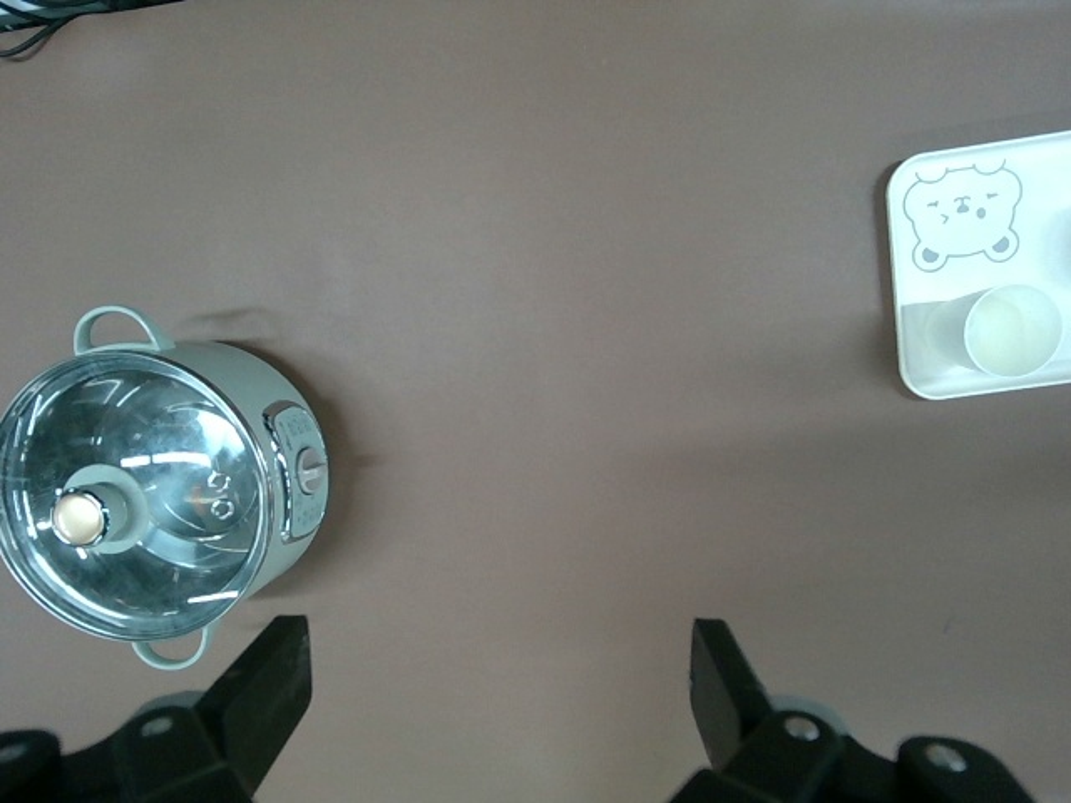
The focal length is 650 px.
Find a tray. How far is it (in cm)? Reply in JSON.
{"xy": [927, 360], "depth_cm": 59.6}
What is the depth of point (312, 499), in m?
0.571
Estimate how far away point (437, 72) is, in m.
0.597
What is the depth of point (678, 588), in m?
0.640
